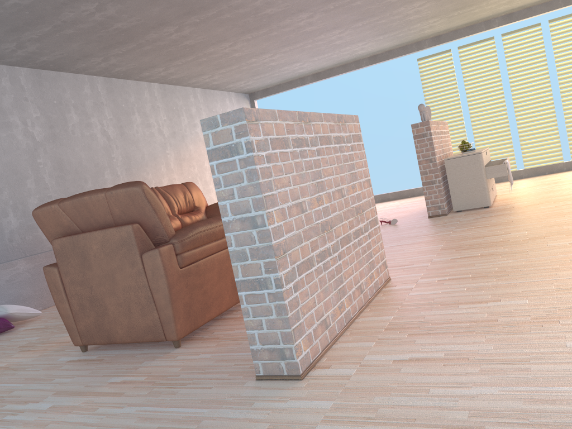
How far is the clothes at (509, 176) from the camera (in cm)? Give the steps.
Endpoints: (507, 158), (510, 190)
True size ~ 35.7 cm
Apparent size = sqrt((510 - 507)**2 + (190 - 158)**2) = 32 px
Focal length ~ 500 px
Depth = focal length * true size / apparent size = 500 * 35.7 / 32 = 557.8 cm
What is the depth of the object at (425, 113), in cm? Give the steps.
Endpoints: (421, 103), (425, 121)
True size ~ 20.9 cm
Apparent size = sqrt((425 - 421)**2 + (121 - 103)**2) = 18 px
Depth = focal length * true size / apparent size = 500 * 20.9 / 18 = 580.6 cm
